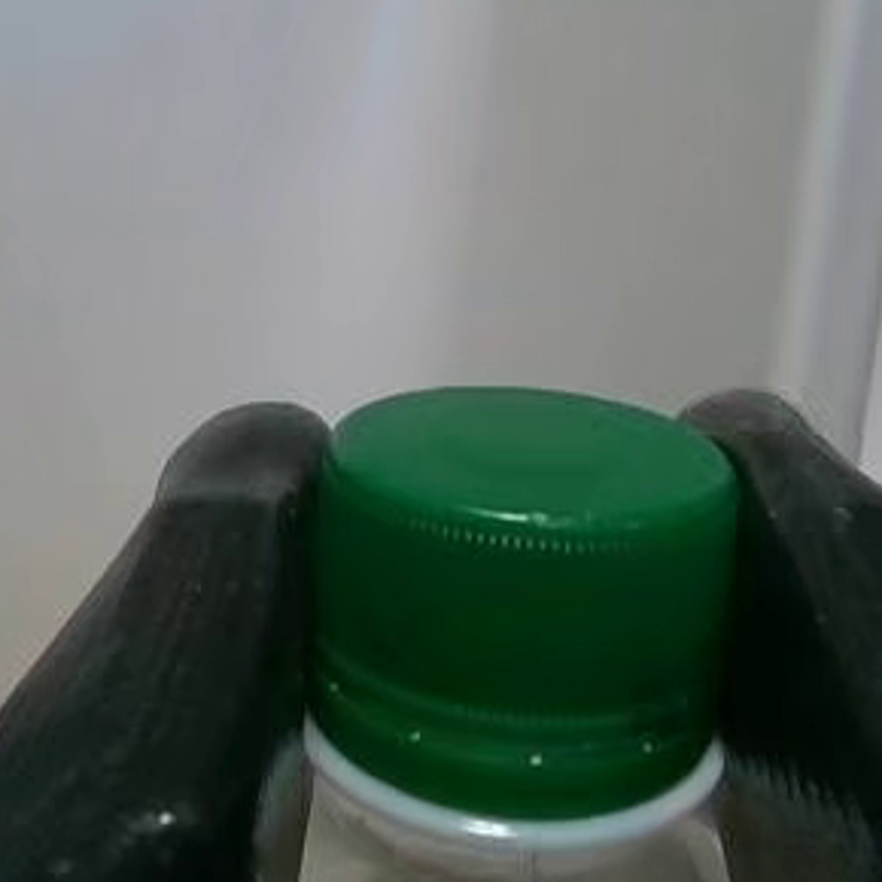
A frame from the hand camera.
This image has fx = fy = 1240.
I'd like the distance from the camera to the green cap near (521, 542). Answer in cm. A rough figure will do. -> 7
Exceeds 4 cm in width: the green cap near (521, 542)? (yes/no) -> No.
